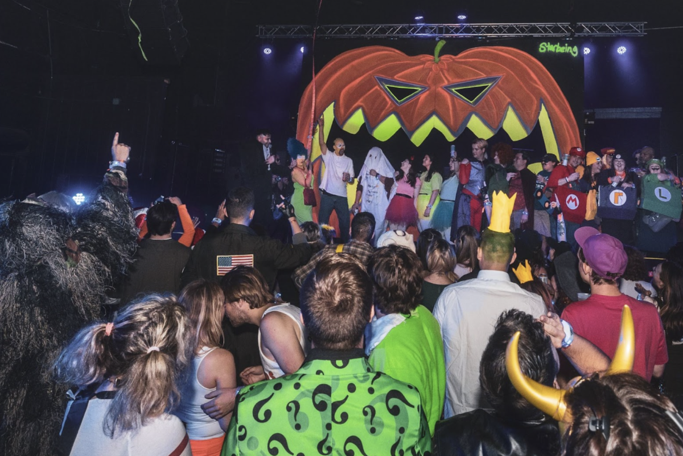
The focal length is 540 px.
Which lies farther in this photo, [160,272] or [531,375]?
[160,272]

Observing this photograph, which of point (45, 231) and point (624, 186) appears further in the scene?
point (624, 186)

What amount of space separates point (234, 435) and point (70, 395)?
0.57 m

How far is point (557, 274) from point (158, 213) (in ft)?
9.32

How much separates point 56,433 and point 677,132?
378 inches

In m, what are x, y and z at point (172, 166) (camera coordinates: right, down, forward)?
(-2.61, -0.95, 8.38)

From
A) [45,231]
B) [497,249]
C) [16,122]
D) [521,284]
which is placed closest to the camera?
[45,231]

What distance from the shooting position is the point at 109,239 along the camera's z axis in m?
2.16

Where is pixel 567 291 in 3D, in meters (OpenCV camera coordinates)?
(1.56, 0.44, 3.73)

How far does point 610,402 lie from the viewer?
98 centimetres

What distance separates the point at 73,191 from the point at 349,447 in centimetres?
771

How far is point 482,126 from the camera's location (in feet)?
29.6

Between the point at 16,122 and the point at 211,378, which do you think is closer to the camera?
the point at 211,378

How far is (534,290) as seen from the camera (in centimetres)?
322

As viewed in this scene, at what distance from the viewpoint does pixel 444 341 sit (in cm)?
261

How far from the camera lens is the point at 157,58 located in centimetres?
816

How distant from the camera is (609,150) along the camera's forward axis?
7969 mm

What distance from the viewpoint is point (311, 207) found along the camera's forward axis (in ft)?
28.2

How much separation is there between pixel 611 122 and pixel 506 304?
793 cm

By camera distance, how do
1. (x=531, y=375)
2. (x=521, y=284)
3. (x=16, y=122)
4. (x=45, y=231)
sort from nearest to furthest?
(x=531, y=375) < (x=45, y=231) < (x=521, y=284) < (x=16, y=122)

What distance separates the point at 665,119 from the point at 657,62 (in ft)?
3.02

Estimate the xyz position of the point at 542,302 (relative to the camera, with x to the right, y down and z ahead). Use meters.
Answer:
(0.95, 0.35, 2.56)

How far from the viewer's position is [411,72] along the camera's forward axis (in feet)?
30.1
